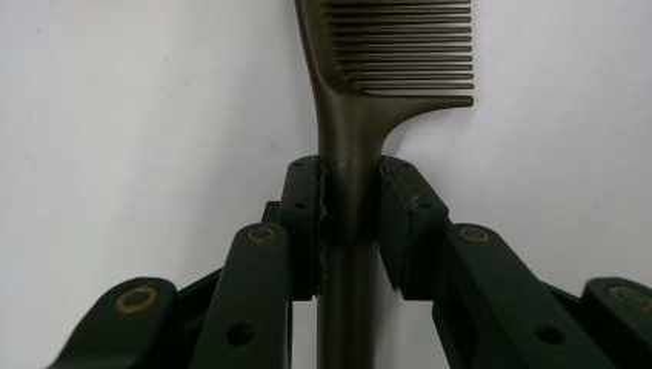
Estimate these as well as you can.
Q1. What's the spatial distance between the spot at (60,76) and the comb @ (362,99)? Round it. Answer in a sentence.
A1. The vector from the spot at (60,76) to the comb @ (362,99) has a length of 12 cm.

Q2. Find the distance between the comb @ (362,99) and the camera. Round it. Answer in a sentence.
A2. Seen from the camera, the comb @ (362,99) lies at a depth of 9 cm.

Q3. What depth does the camera see the spot at (305,176) at? Round it. Answer in a sentence.
A3. Measured from the camera, the spot at (305,176) is 9 cm away.

Q4. What's farther from the viewpoint: the spot at (417,34) or the spot at (196,168)? Answer in a sentence.
A4. Of the spot at (417,34) and the spot at (196,168), the more distant from the viewpoint is the spot at (196,168).

Q5. Need depth of the spot at (162,174) from the camera. Round it. Answer in a sentence.
A5. From the lens, the spot at (162,174) is about 12 cm away.

Q6. In terms of depth, which comes first from the camera: the spot at (625,42) or the spot at (60,76)? Answer in a sentence.
A6. Comparing how far the spot at (625,42) and the spot at (60,76) are from the camera, the nearer is the spot at (625,42).

